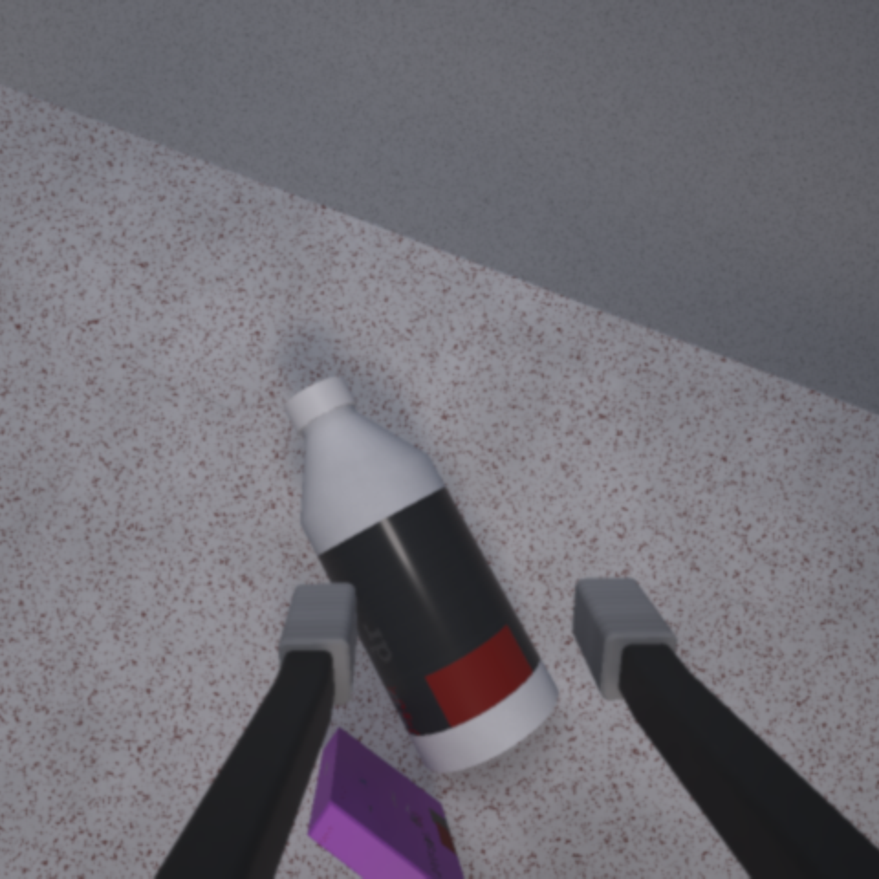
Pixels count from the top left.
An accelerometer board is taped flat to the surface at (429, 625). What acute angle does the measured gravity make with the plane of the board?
82 degrees

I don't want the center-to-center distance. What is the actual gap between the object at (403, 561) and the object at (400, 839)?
1.6 centimetres

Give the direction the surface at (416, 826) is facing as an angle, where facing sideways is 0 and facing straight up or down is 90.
0 degrees

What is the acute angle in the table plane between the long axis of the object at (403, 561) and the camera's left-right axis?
61 degrees

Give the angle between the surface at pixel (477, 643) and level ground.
15 degrees

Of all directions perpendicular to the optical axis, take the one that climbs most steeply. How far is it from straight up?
78 degrees

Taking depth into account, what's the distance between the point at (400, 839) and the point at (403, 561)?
9.3 centimetres

